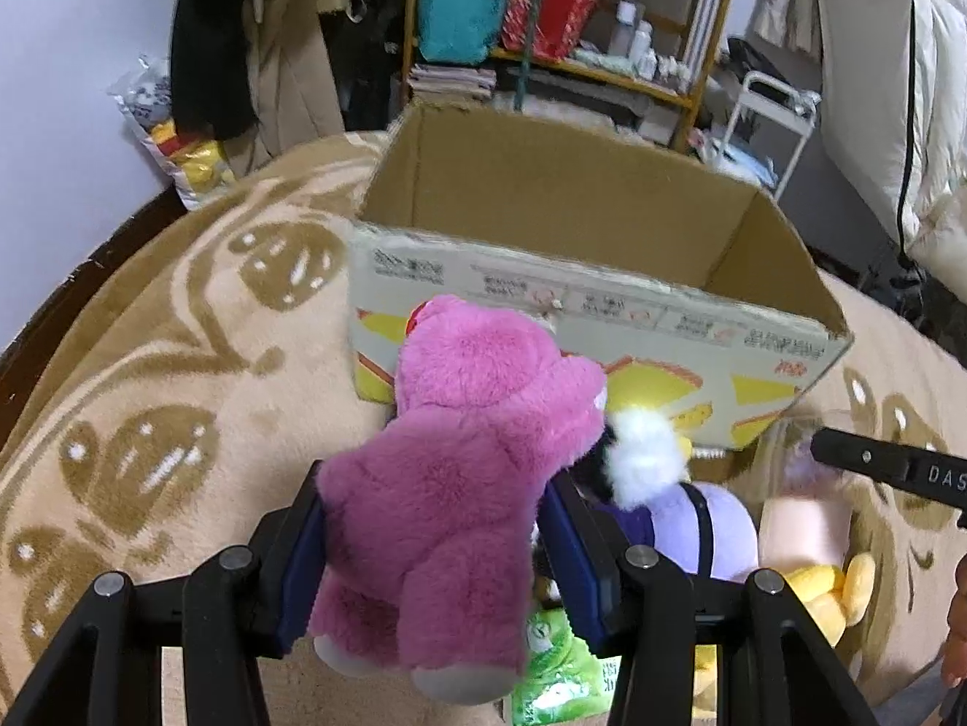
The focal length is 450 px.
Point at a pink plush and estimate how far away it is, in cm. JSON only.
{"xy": [429, 508], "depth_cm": 9.3}
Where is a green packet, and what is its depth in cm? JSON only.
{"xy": [567, 683], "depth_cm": 14.1}
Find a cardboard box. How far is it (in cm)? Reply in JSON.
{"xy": [661, 268], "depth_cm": 30.7}
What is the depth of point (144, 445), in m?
0.22
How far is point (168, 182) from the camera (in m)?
1.00
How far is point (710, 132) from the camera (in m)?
0.81
